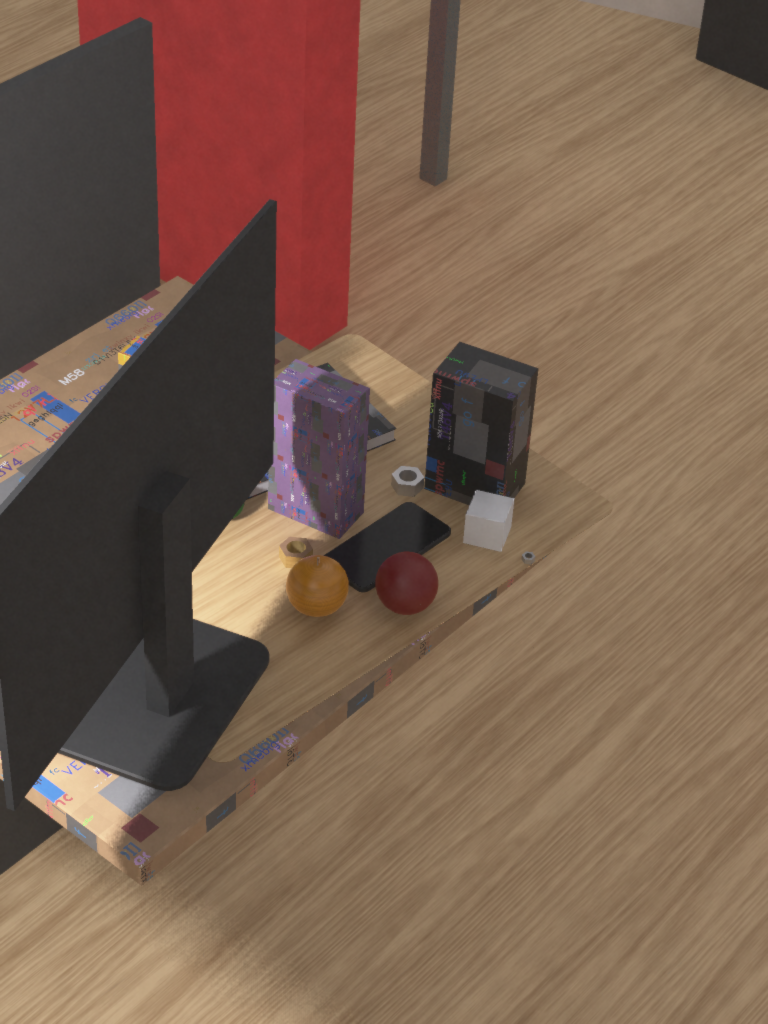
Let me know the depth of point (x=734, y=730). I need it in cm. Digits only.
340
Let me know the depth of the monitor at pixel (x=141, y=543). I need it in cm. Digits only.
197
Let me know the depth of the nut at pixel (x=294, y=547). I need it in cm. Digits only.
231
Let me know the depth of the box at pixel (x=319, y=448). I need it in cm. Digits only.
226
